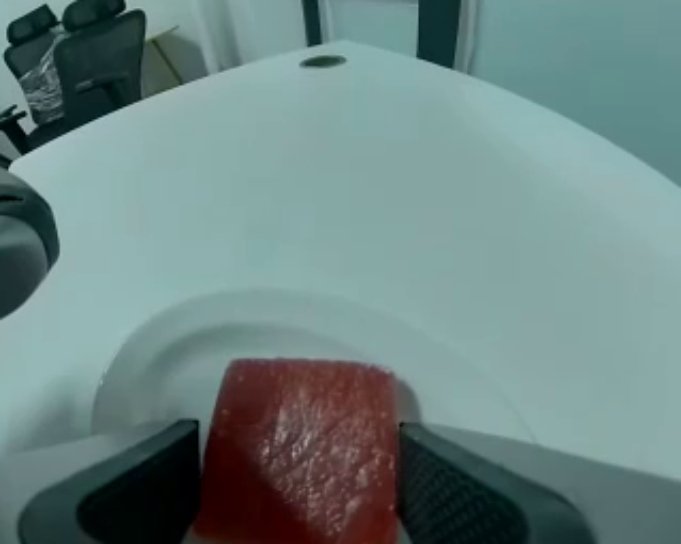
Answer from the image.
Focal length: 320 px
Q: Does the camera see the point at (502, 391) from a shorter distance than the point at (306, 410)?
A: No.
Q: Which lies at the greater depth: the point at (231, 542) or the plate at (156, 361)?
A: plate at (156, 361)
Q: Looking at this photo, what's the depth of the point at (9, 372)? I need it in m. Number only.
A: 0.125
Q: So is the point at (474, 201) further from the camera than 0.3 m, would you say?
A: No.
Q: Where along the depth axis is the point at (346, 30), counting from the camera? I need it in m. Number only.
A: 1.226
